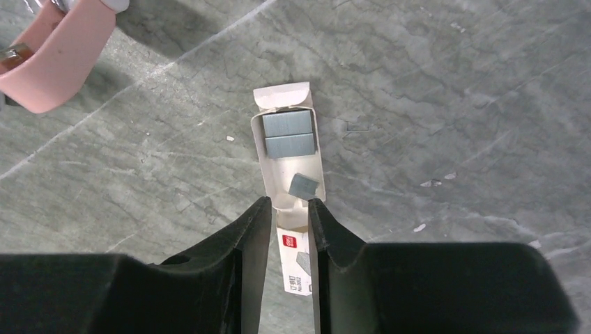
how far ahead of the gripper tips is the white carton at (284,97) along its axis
0.041 metres.
